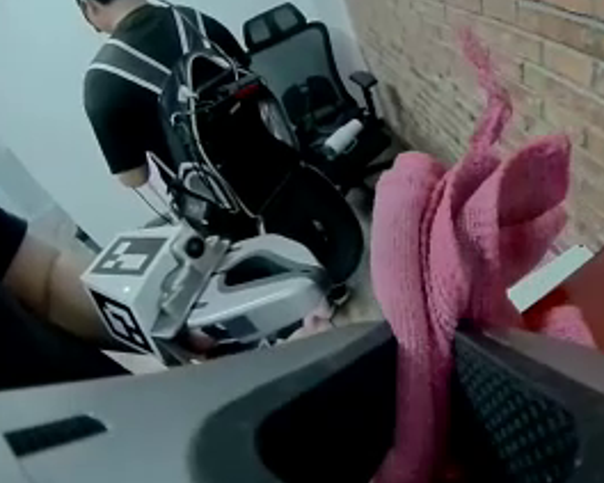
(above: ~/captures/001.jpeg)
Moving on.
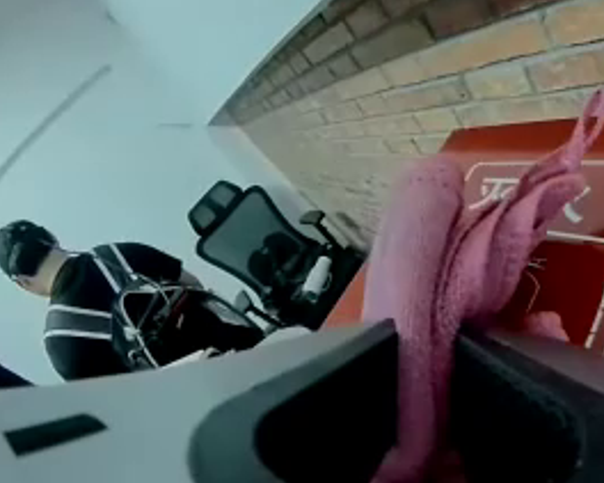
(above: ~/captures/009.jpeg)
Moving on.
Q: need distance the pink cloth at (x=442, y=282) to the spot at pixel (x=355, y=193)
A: That's roughly 52.2 inches.
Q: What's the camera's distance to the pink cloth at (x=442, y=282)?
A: Estimated at 3.8 inches.
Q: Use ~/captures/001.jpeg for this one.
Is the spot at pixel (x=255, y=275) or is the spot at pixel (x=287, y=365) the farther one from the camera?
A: The spot at pixel (x=255, y=275) is more distant.
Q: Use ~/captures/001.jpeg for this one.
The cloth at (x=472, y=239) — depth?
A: The depth is 3.7 inches.
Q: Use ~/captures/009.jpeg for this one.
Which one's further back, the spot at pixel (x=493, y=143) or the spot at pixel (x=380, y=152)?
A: the spot at pixel (x=380, y=152)
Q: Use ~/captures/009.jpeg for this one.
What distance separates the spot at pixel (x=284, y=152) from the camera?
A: Somewhere near 69.4 inches.
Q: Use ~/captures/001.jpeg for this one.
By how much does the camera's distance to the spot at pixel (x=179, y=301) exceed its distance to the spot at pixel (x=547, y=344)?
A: Around 7.6 inches, I think.
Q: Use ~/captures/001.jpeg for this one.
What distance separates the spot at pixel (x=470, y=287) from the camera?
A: It's 3.8 inches away.
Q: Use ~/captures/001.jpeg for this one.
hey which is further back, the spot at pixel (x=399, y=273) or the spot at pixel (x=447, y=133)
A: It would be the spot at pixel (x=447, y=133).
